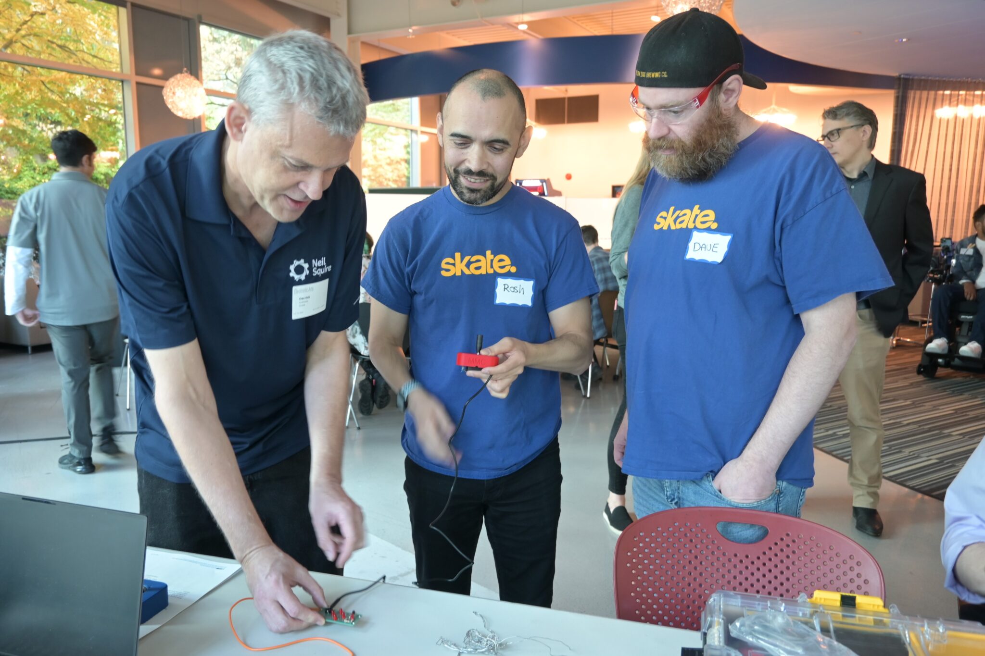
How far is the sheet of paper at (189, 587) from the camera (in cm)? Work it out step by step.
Endpoints: (144, 567), (240, 567)
Real size: about 17.2 cm
Size in the image = 240 - 144 = 96 px
Focal length: about 680 px
Distance from the camera = focal length * real size / size in the image = 680 * 17.2 / 96 = 121.8 cm
